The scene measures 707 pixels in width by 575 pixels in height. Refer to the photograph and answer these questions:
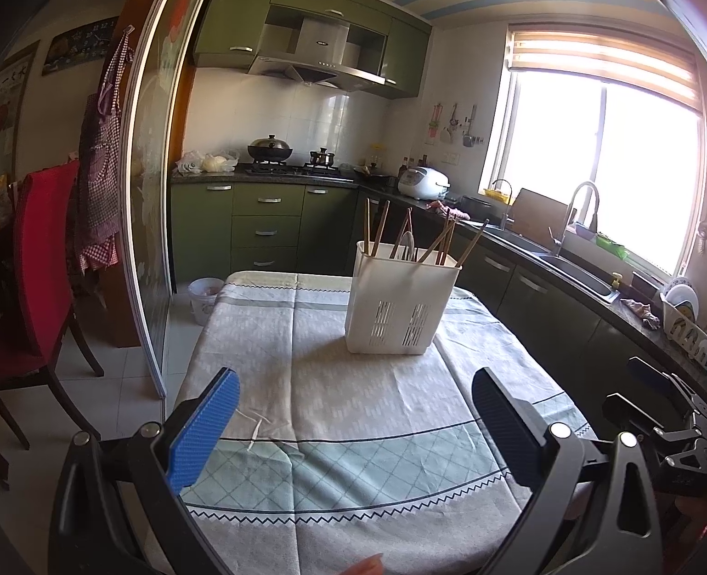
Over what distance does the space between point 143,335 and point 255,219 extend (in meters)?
1.101

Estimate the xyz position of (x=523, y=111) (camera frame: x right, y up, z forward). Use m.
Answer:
(1.122, 1.177, 1.358)

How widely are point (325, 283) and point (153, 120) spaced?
1053mm

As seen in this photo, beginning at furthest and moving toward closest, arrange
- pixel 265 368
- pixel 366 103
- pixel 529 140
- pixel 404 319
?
1. pixel 366 103
2. pixel 529 140
3. pixel 404 319
4. pixel 265 368

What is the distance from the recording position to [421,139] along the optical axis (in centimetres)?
203.3

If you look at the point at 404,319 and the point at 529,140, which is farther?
the point at 529,140

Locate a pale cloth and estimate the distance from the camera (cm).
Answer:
(311, 360), 39.2 cm

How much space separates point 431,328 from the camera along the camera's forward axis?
0.419m

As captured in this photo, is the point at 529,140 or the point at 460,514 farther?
the point at 529,140

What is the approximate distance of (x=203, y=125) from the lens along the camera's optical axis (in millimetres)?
1666

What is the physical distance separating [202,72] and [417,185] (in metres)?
1.830

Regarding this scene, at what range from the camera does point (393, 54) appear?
164.0 centimetres

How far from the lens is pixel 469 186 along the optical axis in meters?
1.745

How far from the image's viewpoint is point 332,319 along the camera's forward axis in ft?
1.631

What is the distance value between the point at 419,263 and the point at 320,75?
2.003m

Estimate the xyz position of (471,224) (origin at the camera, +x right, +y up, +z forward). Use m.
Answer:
(0.575, 0.309, 1.274)

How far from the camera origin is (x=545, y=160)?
131.2 centimetres

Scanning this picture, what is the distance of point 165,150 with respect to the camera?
3.746 ft
